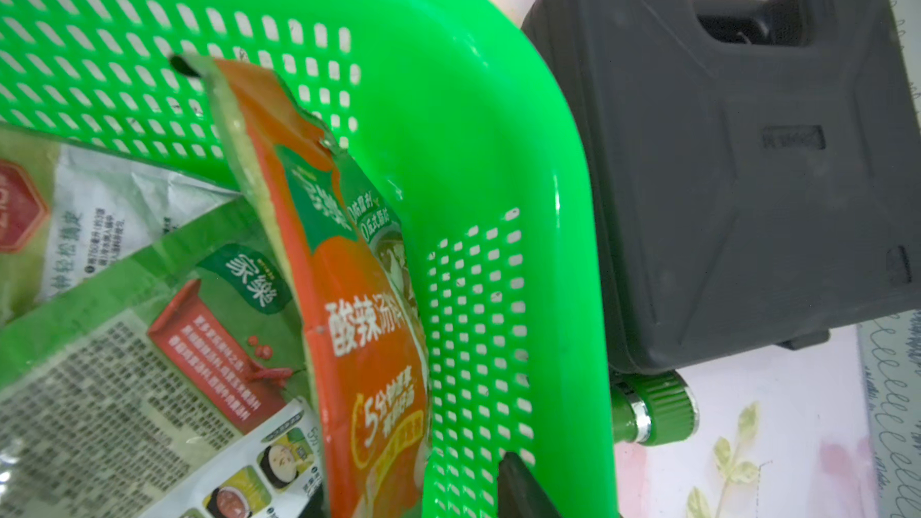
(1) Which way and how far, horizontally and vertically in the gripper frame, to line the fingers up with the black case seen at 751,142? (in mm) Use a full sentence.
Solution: In the gripper's frame, pointing the fingers straight at the black case seen at 751,142 calls for a shift of 159 millimeters right and 67 millimeters up.
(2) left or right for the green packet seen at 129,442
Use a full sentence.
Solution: In the photo, the green packet seen at 129,442 is found to the left of the gripper.
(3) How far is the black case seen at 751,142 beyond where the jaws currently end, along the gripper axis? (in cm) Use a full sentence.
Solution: Counting only the direction the gripper points, the black case seen at 751,142 is ahead of the jaw tips by 12 centimeters.
